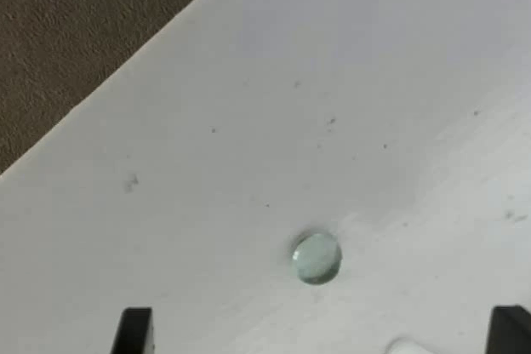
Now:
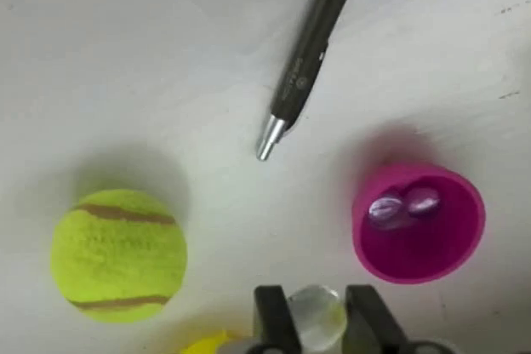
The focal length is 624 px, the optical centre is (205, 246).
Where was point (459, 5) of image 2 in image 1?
out of view
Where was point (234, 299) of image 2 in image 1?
out of view
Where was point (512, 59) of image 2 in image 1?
out of view
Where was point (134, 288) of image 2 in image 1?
out of view
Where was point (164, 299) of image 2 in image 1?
out of view
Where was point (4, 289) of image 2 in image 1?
out of view
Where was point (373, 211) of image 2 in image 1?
out of view
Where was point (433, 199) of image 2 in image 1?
out of view
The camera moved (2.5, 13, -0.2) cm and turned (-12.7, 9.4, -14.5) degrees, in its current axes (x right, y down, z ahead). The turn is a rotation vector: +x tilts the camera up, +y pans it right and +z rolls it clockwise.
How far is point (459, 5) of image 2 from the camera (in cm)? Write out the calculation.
Same point in image 1: out of view, so can't triangulate
Depth by eye: about 26.6 cm
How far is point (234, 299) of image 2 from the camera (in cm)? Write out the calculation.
Same point in image 1: out of view, so can't triangulate
Depth by eye: about 34.4 cm
